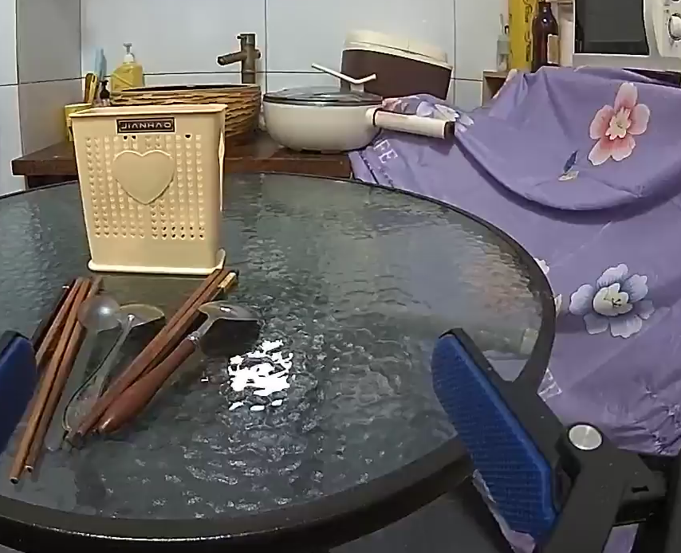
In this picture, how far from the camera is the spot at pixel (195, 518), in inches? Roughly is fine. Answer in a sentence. The spot at pixel (195, 518) sits 8in from the camera.
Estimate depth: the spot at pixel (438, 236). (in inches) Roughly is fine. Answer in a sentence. Measured from the camera, the spot at pixel (438, 236) is 24in away.
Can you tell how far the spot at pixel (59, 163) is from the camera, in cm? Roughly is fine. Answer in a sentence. The spot at pixel (59, 163) appears at a camera distance of 96cm.
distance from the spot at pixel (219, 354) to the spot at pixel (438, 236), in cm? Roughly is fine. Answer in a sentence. As the crow flies, the spot at pixel (219, 354) to the spot at pixel (438, 236) is 35cm.
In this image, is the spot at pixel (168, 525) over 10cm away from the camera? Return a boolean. true
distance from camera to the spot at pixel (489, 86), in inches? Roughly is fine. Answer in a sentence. The depth of the spot at pixel (489, 86) is 57in.
